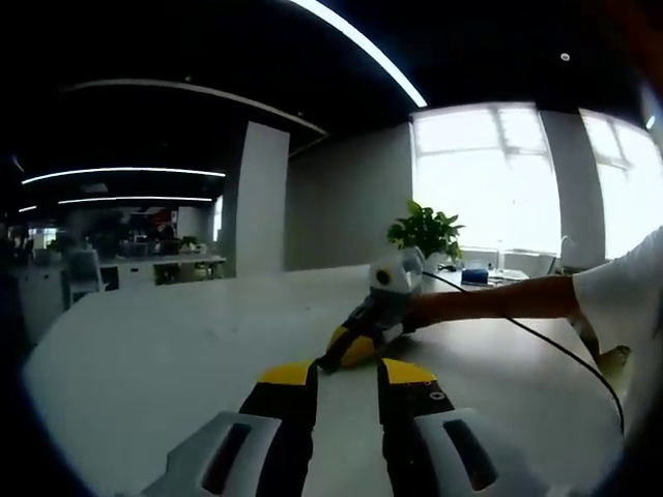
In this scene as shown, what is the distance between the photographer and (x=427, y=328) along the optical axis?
15.79 inches

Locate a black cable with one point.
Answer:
(558,347)

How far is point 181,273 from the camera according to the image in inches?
114.38

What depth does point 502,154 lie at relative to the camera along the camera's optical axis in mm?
1757

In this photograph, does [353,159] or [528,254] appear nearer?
[528,254]

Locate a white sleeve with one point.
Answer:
(622, 300)

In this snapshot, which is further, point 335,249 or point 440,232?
point 335,249

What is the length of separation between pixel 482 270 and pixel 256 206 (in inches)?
136.54

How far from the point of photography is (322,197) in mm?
3725

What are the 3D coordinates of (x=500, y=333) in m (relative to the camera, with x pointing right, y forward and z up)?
(0.316, 0.335, -0.145)

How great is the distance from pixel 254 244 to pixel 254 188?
37.57 inches

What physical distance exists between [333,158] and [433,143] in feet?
5.900

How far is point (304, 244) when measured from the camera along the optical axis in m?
4.100

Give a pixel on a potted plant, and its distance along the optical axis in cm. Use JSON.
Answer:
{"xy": [425, 230], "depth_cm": 94.1}

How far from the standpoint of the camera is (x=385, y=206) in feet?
9.462

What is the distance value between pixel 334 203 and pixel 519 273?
2.930m

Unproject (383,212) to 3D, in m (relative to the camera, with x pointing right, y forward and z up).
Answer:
(0.571, 2.908, 0.657)

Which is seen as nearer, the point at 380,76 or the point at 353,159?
the point at 380,76

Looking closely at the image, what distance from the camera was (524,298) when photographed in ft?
0.803

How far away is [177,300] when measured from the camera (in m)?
0.493
